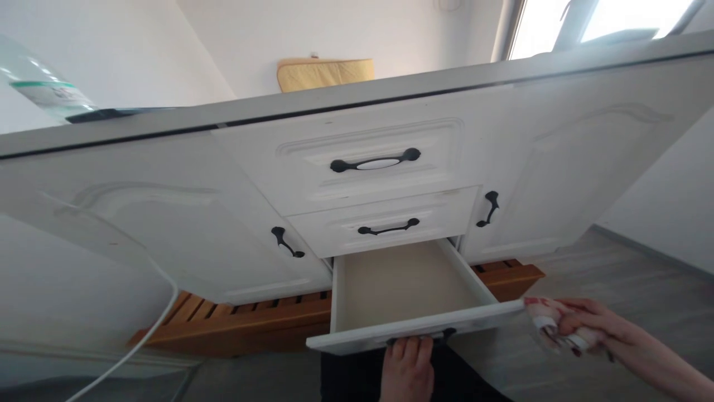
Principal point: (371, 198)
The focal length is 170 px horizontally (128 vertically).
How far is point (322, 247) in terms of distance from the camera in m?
0.429

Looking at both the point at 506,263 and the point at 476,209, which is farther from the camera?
the point at 506,263

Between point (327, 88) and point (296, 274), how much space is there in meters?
0.562

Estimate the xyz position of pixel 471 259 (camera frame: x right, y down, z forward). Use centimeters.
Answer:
(33.5, 27.3, 58.2)

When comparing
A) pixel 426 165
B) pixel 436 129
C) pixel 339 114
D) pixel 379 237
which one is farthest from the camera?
pixel 379 237

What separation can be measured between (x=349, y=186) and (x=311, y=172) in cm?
6.7

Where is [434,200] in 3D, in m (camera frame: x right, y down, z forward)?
(0.130, 0.005, 0.357)

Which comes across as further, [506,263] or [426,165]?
[506,263]

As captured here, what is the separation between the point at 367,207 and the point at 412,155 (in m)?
0.153

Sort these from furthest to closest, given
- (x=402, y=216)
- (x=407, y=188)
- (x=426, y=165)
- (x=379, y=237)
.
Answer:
(x=379, y=237) → (x=402, y=216) → (x=407, y=188) → (x=426, y=165)

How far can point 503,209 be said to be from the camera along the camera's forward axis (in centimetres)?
42.7

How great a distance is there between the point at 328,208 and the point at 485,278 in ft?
2.030

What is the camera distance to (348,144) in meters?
0.243

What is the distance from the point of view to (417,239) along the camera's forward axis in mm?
453

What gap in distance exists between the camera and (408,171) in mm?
282

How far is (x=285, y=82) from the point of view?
5.497ft

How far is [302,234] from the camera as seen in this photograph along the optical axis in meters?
0.387

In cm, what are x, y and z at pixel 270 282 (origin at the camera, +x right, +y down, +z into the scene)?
(-29.5, 32.7, 50.4)

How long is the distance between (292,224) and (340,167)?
20.3 centimetres

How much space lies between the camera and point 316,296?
63.8 cm

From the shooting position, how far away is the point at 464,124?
246mm

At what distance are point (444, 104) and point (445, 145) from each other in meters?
0.071

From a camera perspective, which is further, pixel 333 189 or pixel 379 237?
pixel 379 237
